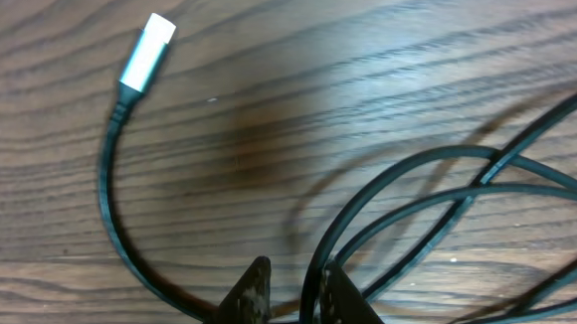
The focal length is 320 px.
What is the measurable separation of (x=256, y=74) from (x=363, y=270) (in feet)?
0.29

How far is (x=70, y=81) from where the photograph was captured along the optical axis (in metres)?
0.13

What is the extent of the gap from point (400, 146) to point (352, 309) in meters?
0.08

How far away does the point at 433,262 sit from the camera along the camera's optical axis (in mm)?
131

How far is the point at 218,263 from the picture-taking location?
5.31 inches

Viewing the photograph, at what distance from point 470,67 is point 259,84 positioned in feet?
0.26

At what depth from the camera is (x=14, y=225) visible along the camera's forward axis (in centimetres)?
13.7

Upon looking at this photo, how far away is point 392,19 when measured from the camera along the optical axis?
0.12 meters

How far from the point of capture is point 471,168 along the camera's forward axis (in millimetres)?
124

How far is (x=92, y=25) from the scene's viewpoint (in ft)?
0.41

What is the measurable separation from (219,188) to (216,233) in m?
0.02

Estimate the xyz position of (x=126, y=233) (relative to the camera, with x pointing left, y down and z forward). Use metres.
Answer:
(0.066, 0.029, 0.135)

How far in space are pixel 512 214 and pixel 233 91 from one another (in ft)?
0.40

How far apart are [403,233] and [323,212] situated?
3.4 cm

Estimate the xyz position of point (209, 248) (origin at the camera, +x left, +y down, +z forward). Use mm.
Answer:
(32, 36, 134)

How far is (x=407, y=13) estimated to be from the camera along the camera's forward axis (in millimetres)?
117

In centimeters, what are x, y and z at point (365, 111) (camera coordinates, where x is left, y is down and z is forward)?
(-3.0, -1.9, 12.3)

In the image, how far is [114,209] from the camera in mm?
133
